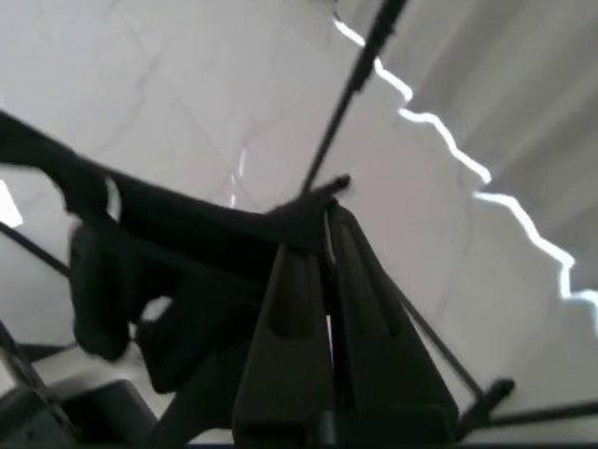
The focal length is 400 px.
Q1. How far from the camera would you say the spot at pixel (563,222) is?
1: 3ft
2: 4ft
3: 6ft
A1. 2

Q2. How far from the camera would you say the spot at pixel (106,48) is? Round it.
A2. 4ft

Q3. Need to know the nearer one: the spot at pixel (498,348) or the spot at pixel (285,97).
1: the spot at pixel (498,348)
2: the spot at pixel (285,97)
A3. 1

Q4. Compute the depth difference, the spot at pixel (406,167) minus the spot at pixel (541,395).
1: 2ft
2: 1ft
A4. 2

Q5. From this vantage point, how far off is the spot at pixel (518,154)?
1: 7ft
2: 3ft
3: 4ft
4: 2ft
A5. 3

Q6. The spot at pixel (498,348) is how far from the spot at pixel (518,154)?
1: 1ft
2: 2ft
A6. 2

Q7. Please give distance of the spot at pixel (106,48) from the spot at pixel (563,222).
1: 5ft
2: 2ft
A7. 1

